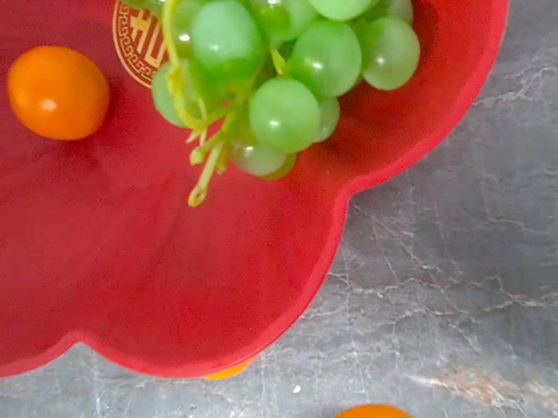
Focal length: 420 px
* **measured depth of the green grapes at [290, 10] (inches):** 4.3
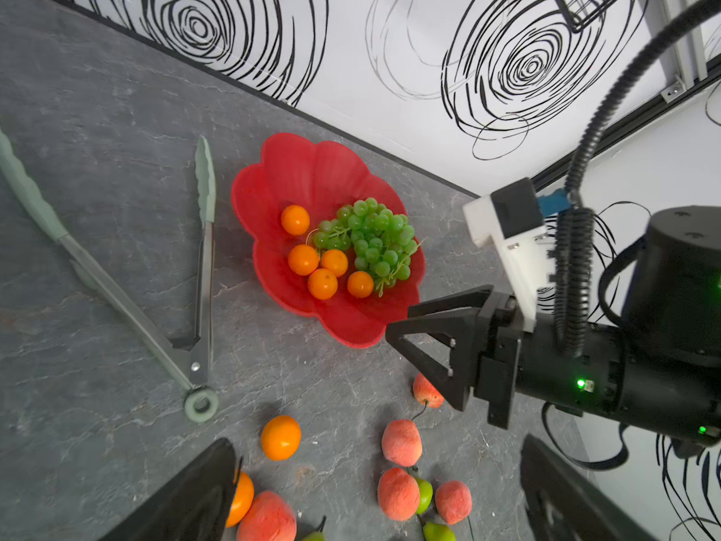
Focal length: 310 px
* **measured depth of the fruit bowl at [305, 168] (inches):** 15.4
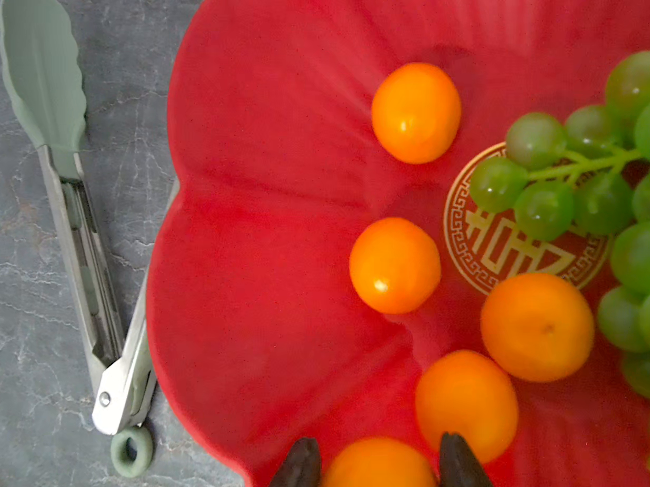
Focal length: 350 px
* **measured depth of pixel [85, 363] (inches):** 8.4
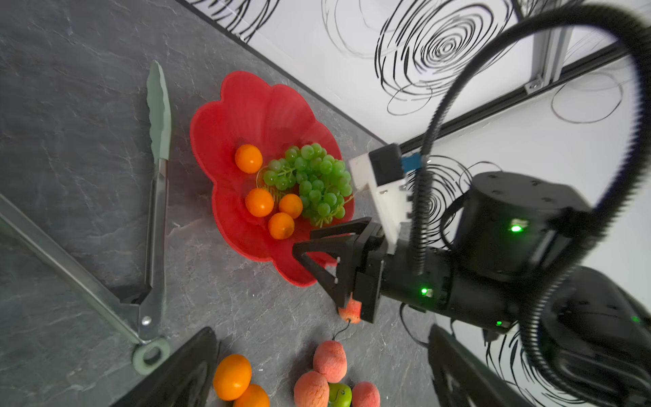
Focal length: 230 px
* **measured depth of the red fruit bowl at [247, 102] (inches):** 11.1
